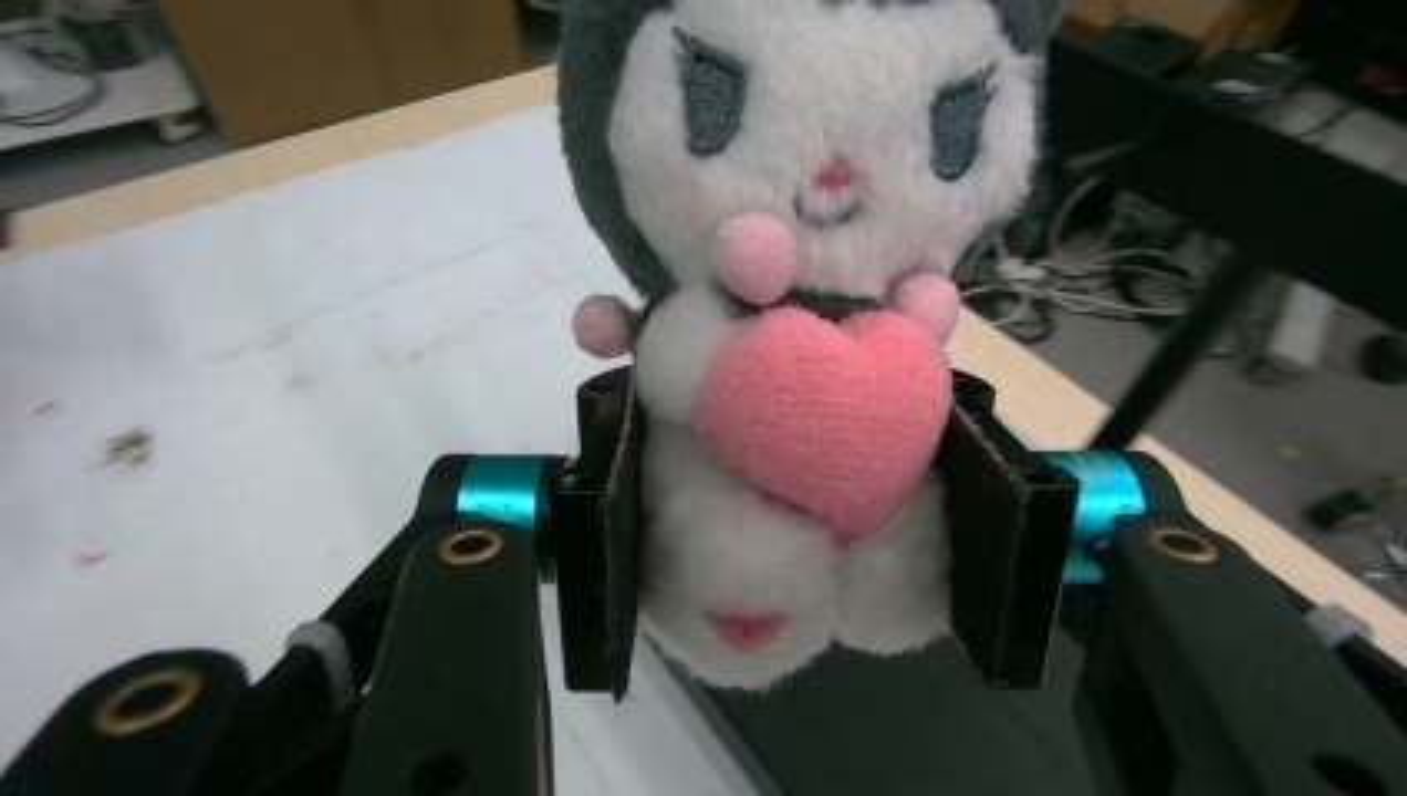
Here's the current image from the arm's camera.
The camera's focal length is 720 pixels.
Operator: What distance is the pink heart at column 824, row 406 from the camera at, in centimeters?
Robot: Somewhere near 7.7 centimeters.
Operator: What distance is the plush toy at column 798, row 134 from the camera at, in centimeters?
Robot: Somewhere near 7.5 centimeters.
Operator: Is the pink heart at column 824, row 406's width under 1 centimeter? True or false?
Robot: False.
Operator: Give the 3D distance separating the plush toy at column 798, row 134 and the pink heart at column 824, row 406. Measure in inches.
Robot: Estimated: 1.1 inches.
